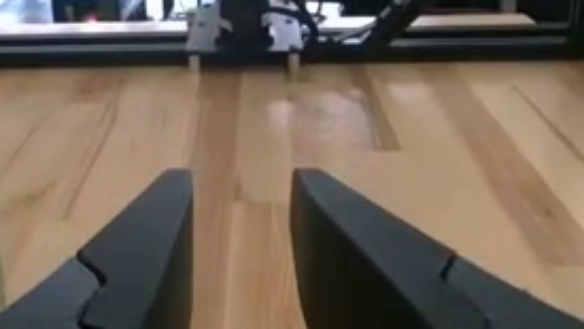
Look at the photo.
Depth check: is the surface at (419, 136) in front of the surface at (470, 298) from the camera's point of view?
No
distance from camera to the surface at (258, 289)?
Roughly 40.3cm
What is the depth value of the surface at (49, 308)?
Roughly 6.2cm
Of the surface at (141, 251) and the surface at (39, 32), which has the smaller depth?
The surface at (141, 251)
